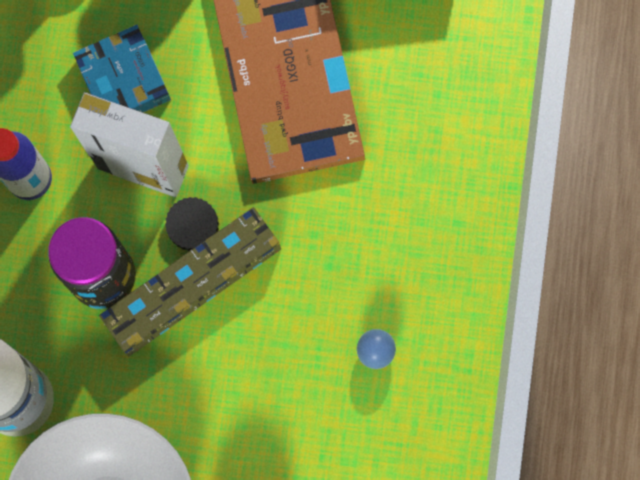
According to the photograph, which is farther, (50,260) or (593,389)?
(593,389)

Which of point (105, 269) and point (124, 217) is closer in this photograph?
point (105, 269)

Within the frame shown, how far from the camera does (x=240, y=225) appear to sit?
2.017 m

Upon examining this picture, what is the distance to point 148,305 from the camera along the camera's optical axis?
200.4cm

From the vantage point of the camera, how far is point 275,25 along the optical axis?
207.8 cm

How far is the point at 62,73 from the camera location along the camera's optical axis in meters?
2.099

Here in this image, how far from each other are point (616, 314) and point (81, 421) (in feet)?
3.848

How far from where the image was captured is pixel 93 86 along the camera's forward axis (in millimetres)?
2066

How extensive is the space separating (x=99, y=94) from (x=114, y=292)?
21.8 centimetres

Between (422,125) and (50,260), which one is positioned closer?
(50,260)

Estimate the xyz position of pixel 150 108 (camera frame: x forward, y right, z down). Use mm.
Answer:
(2084, -178, -138)

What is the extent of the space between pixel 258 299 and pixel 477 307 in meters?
0.224

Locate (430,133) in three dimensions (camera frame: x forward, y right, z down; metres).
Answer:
(2.068, 0.115, -0.111)

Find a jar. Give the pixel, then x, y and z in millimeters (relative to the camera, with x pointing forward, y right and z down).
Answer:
(91, 262), at (1917, -220, 22)

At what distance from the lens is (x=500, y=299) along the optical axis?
2.029 meters

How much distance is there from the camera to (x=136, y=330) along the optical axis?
78.71 inches

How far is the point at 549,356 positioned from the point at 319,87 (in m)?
0.975

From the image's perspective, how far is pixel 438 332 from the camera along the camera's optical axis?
6.642ft
